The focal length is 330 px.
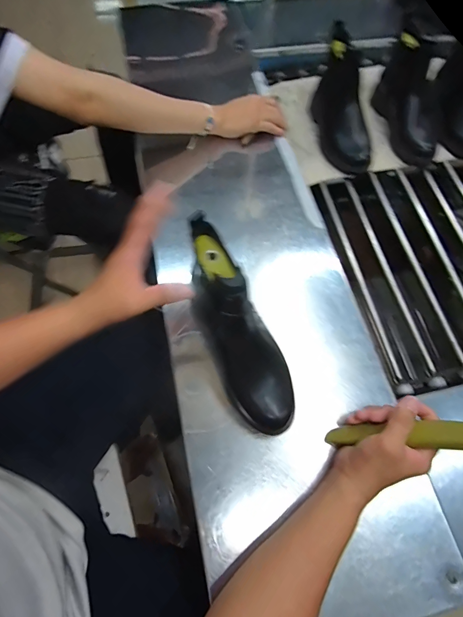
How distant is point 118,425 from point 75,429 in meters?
0.071

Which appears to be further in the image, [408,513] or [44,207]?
[44,207]

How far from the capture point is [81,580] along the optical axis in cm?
38.6

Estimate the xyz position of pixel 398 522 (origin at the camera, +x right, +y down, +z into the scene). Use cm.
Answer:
(20.8, 26.7, 40.7)

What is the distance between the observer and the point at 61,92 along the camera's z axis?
48.6 cm

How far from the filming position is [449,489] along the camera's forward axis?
1.437ft

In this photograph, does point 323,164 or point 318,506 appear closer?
point 318,506

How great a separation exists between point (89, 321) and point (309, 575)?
35.3cm

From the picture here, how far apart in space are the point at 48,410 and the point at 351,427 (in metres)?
0.422

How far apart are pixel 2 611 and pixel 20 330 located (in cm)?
25.0

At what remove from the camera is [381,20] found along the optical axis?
84.9cm

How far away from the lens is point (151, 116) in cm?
56.4

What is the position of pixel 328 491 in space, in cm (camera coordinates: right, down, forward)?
(11.1, 20.9, 37.4)

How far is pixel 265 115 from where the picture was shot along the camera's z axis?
657 mm

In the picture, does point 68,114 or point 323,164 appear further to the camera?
point 323,164

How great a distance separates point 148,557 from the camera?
500 millimetres

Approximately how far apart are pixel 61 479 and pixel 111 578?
0.522ft

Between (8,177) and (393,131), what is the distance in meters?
0.803

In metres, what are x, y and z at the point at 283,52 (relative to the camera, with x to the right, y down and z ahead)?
(0.131, -0.638, 0.827)

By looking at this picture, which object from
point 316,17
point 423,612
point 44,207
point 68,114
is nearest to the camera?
point 423,612

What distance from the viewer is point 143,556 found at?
0.501 m

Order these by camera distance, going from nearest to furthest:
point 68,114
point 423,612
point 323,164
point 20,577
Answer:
point 20,577, point 423,612, point 68,114, point 323,164

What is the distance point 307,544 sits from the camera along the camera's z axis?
0.350m
